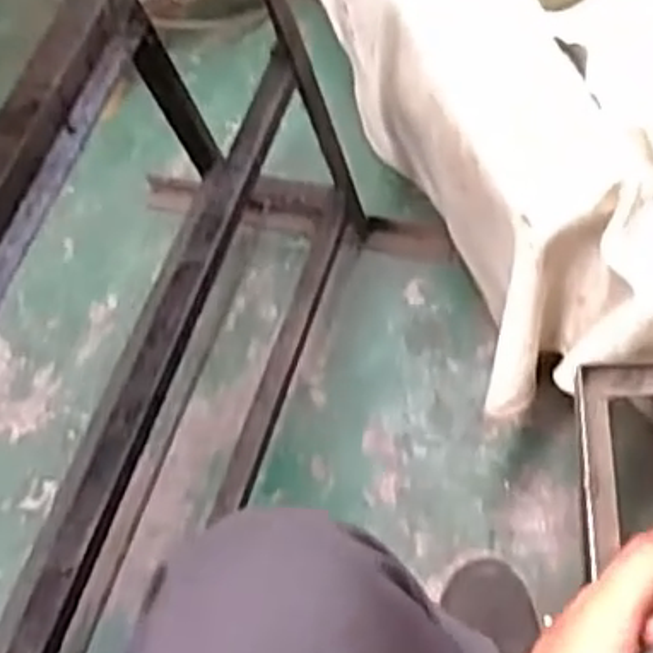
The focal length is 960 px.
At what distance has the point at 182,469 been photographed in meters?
1.225

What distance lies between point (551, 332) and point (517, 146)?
210 mm

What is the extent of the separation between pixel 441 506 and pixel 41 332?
0.597 meters

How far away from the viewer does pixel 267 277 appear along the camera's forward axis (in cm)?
132.6

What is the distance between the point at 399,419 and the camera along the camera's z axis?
120.7 cm

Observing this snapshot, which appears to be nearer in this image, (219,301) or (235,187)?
(235,187)

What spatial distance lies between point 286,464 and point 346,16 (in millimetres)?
574

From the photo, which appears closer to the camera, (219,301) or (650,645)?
(650,645)

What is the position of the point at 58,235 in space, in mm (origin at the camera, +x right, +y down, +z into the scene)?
(-366, -134, 1403)

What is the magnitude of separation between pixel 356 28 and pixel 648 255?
53.8 centimetres

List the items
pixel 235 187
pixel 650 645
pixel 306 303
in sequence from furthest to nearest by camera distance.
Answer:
pixel 306 303
pixel 235 187
pixel 650 645

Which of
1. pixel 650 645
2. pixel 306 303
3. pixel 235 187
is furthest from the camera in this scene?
pixel 306 303

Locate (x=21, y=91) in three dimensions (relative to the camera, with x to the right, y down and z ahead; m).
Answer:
(-0.191, -0.151, 0.629)

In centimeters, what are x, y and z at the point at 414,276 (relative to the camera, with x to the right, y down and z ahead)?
(12.0, -6.9, 129.2)

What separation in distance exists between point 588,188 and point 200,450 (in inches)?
23.75

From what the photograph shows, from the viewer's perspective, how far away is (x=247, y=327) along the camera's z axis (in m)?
1.305

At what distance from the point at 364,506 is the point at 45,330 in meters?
0.513

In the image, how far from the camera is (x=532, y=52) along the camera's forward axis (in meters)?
0.967

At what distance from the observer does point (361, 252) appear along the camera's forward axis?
4.349ft

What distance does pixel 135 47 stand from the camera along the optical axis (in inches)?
39.82

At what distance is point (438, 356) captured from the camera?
1.229m

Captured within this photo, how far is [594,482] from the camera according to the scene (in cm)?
88.4
